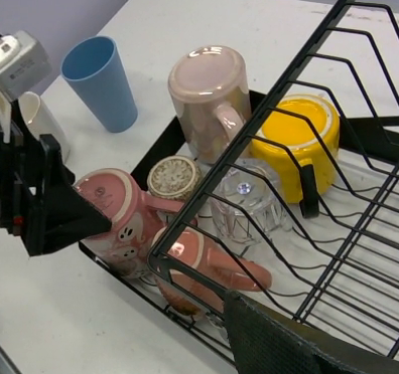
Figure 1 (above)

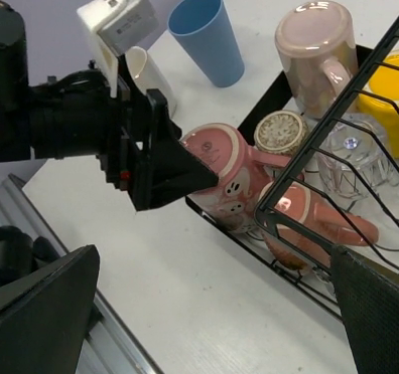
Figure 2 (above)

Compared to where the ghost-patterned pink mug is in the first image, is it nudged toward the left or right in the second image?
Right.
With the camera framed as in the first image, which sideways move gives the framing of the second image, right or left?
Left.
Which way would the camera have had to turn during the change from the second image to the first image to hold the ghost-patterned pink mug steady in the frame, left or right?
Left.
